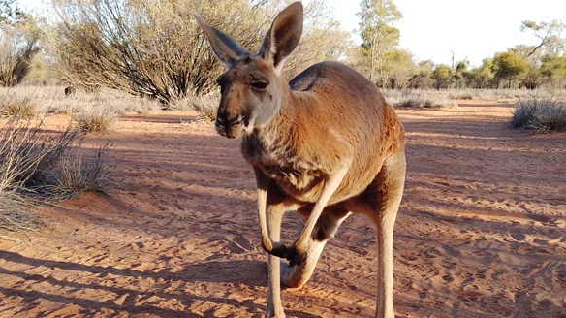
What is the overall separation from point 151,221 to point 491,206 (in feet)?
15.1

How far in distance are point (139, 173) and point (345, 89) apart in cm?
593

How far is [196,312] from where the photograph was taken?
363 cm

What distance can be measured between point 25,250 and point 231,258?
2.04 metres

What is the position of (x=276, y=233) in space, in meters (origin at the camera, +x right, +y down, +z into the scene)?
(-0.04, 0.48, 3.16)

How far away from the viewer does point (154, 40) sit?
2101 centimetres

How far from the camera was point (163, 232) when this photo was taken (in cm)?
563

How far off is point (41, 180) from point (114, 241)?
7.11 ft

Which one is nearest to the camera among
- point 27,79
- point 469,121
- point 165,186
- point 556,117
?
point 165,186

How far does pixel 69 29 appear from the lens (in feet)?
72.7

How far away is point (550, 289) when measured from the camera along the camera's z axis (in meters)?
4.02

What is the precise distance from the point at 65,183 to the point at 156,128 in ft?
27.9

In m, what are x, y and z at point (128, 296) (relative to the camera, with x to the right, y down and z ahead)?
(-1.24, 1.10, 3.90)

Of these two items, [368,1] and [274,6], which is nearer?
[274,6]

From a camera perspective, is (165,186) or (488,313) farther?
(165,186)

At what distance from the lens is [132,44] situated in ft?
71.0

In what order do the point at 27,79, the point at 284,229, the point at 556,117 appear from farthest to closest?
the point at 27,79, the point at 556,117, the point at 284,229

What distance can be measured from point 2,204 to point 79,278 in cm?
154

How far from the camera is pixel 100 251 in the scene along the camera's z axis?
4898mm

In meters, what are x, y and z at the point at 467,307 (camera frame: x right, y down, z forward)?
(1.42, 1.15, 3.73)

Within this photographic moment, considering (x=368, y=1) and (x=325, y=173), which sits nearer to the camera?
(x=325, y=173)

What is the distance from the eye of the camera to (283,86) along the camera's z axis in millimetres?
2762

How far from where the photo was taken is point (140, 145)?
37.1 ft
